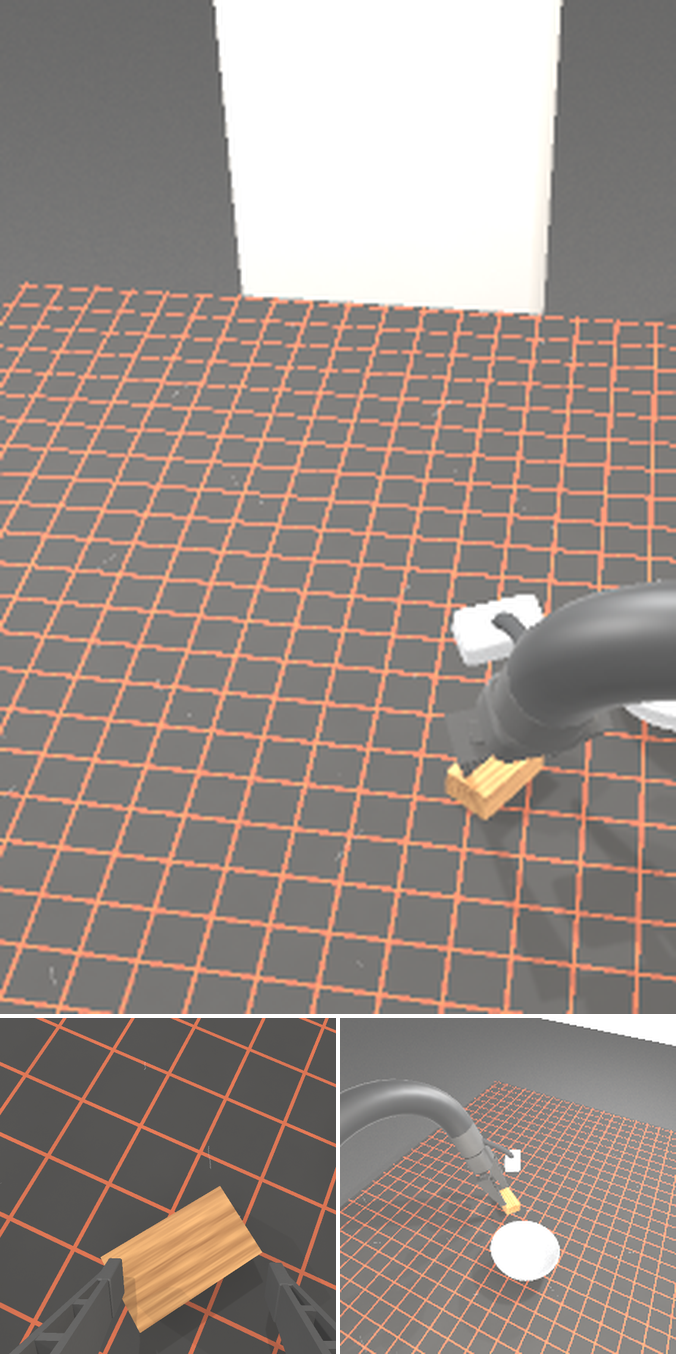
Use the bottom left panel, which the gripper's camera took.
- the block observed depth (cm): 12
